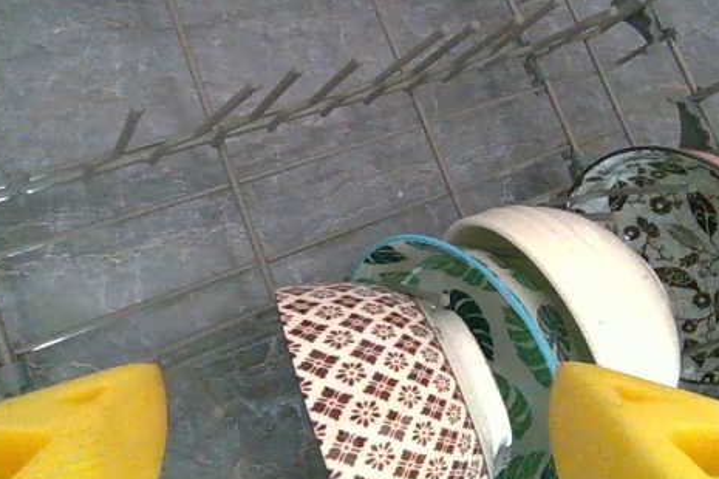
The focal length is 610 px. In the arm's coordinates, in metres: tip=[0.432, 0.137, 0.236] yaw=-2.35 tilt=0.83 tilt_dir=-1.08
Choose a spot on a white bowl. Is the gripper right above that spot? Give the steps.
White bowl: pixel (609, 289)
Spot straight below the gripper: (220, 377)
Offset right in the picture ≈ 0.121 m
Offset up in the picture ≈ 0.030 m
Picture right, in the arm's axes = (cos(yaw), sin(yaw)) = (cos(-2.35), sin(-2.35)) = (-0.703, -0.711)
Picture up, in the arm's axes = (-sin(yaw), cos(yaw)) = (0.711, -0.703)
Move = offset right × picture right + offset up × picture up = 0.121 × (-0.703, -0.711) + 0.030 × (0.711, -0.703) = (-0.064, -0.107) m
New position = tip + move = (0.432, 0.137) + (-0.064, -0.107) = (0.368, 0.030) m
Length of the move = √((-0.064)² + (-0.107)²) = 0.125 m
Lined up (within 0.02 m)? 0.125 ≥ 0.02, so no
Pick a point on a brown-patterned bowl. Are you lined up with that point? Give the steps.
Brown-patterned bowl: pixel (390, 416)
Spot straight below the gripper: (220, 377)
Offset right in the picture ≈ 0.038 m
Offset up in the picture ≈ -0.010 m
Picture right, in the arm's axes = (cos(yaw), sin(yaw)) = (cos(-2.35), sin(-2.35)) = (-0.703, -0.711)
Picture up, in the arm's axes = (-sin(yaw), cos(yaw)) = (0.711, -0.703)
Move = offset right × picture right + offset up × picture up = 0.038 × (-0.703, -0.711) + (-0.010) × (0.711, -0.703) = (-0.034, -0.020) m
New position = tip + move = (0.432, 0.137) + (-0.034, -0.020) = (0.398, 0.117) m
Length of the move = √((-0.034)² + (-0.020)²) = 0.039 m
Lined up (within 0.02 m)? 0.039 ≥ 0.02, so no
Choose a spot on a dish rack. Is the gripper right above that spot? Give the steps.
Dish rack: pixel (150, 166)
Spot straight below the gripper: (220, 377)
Offset right in the picture ≈ -0.042 m
Offset up in the picture ≈ 0.103 m
Picture right, in the arm's axes = (cos(yaw), sin(yaw)) = (cos(-2.35), sin(-2.35)) = (-0.703, -0.711)
Picture up, in the arm's axes = (-sin(yaw), cos(yaw)) = (0.711, -0.703)
Move = offset right × picture right + offset up × picture up = -0.042 × (-0.703, -0.711) + 0.103 × (0.711, -0.703) = (0.103, -0.043) m
New position = tip + move = (0.432, 0.137) + (0.103, -0.043) = (0.535, 0.094) m
Length of the move = √(0.103² + (-0.043)²) = 0.112 m
Lined up (within 0.02 m)? 0.112 ≥ 0.02, so no
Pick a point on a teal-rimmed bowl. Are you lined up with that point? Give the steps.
Teal-rimmed bowl: pixel (415, 261)
Spot straight below the gripper: (220, 377)
Offset right in the picture ≈ 0.075 m
Offset up in the picture ≈ 0.049 m
Picture right, in the arm's axes = (cos(yaw), sin(yaw)) = (cos(-2.35), sin(-2.35)) = (-0.703, -0.711)
Picture up, in the arm's axes = (-sin(yaw), cos(yaw)) = (0.711, -0.703)
Move = offset right × picture right + offset up × picture up = 0.075 × (-0.703, -0.711) + 0.049 × (0.711, -0.703) = (-0.018, -0.088) m
New position = tip + move = (0.432, 0.137) + (-0.018, -0.088) = (0.414, 0.049) m
Length of the move = √((-0.018)² + (-0.088)²) = 0.090 m
Lined up (within 0.02 m)? 0.090 ≥ 0.02, so no
